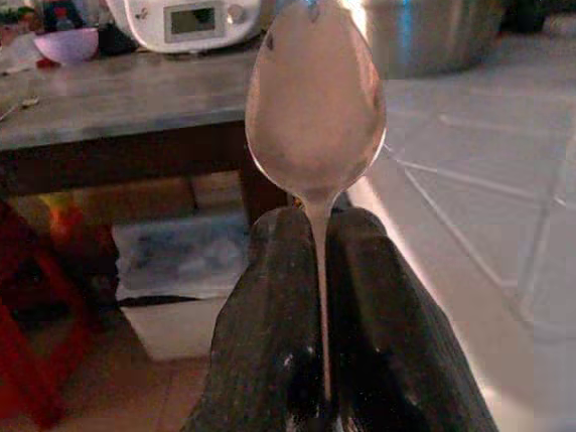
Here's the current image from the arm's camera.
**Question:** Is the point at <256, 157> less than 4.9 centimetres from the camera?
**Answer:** No.

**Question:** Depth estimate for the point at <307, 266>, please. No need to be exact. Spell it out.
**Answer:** Seven centimetres.

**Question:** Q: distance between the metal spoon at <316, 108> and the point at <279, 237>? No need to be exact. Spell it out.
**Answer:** Four centimetres.

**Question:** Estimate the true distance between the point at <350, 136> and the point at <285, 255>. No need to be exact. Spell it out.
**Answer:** Five centimetres.

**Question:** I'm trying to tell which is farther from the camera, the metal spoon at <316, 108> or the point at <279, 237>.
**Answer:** The metal spoon at <316, 108>.

